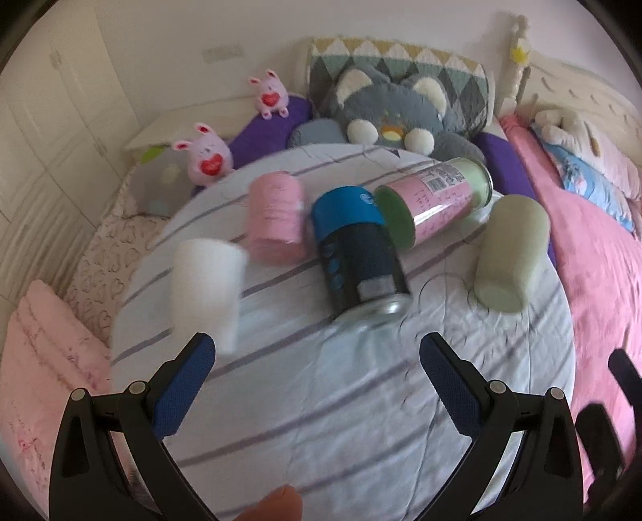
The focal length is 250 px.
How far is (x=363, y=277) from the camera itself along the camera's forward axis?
16.7 centimetres

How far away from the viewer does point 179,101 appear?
3.693ft

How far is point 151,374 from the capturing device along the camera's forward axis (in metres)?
0.188

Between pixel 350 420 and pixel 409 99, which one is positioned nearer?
pixel 350 420

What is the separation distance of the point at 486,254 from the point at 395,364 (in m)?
0.129

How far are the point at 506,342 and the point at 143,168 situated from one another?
4.345 feet

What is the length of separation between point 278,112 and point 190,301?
72.7 cm

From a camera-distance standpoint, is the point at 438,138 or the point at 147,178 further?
the point at 147,178

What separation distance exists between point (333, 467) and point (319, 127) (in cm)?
79.8

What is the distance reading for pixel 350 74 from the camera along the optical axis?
0.630 m

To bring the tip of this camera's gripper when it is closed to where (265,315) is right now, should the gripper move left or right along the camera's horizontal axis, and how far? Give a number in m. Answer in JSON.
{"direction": "left", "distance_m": 0.045}

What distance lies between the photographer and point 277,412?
0.568ft

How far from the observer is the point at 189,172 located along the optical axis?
19.61 inches

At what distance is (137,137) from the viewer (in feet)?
3.522

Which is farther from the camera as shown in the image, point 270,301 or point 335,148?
point 335,148

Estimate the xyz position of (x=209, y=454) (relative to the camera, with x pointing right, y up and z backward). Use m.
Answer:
(-0.092, -0.165, -0.151)

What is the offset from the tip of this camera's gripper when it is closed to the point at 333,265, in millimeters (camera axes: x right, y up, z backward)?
(13, 33, -53)

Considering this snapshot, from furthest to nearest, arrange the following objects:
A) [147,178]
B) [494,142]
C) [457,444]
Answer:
1. [147,178]
2. [494,142]
3. [457,444]

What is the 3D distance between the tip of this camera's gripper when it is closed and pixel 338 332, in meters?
0.081

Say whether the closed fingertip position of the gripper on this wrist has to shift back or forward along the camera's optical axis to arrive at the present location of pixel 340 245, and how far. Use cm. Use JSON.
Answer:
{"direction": "forward", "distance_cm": 5.4}

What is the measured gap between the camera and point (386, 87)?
594mm

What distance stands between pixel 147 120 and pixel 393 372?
204.0cm

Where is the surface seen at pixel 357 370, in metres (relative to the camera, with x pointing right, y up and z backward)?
(0.034, -0.088, -0.187)

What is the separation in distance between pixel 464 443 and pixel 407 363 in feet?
0.319

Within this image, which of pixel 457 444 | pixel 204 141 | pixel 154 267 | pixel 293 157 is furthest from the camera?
pixel 204 141

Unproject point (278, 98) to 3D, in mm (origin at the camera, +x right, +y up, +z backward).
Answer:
(-119, 527, -654)

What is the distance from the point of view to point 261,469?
14.6 centimetres
